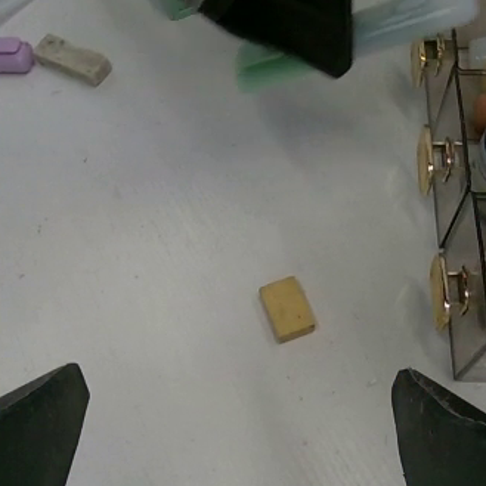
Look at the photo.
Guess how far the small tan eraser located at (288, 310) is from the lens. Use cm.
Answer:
Approximately 32 cm
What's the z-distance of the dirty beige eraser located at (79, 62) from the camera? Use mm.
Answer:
Approximately 402 mm
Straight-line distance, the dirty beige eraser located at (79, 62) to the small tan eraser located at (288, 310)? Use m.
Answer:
Approximately 0.24 m
